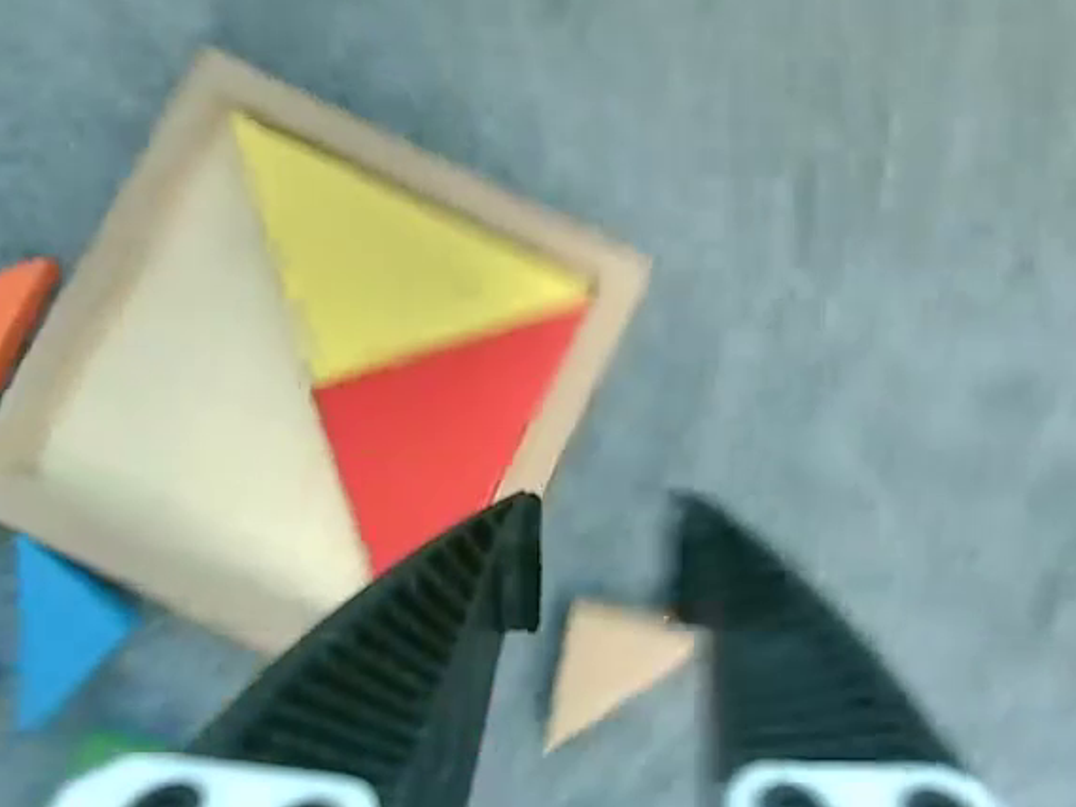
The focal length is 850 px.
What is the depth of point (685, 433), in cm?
20.9
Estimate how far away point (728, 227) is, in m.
0.216
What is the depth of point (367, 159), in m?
0.206
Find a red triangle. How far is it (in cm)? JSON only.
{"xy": [428, 429], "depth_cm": 19.8}
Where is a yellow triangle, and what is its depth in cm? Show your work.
Pixel: (394, 278)
Endpoints: (327, 380), (414, 198)
Size in the image = sqrt((414 - 327)^2 + (380 - 198)^2) = 202 px
True size ≈ 4.8 cm
Distance = focal length * true size / size in the image = 850 * 4.8 / 202 = 20.2 cm
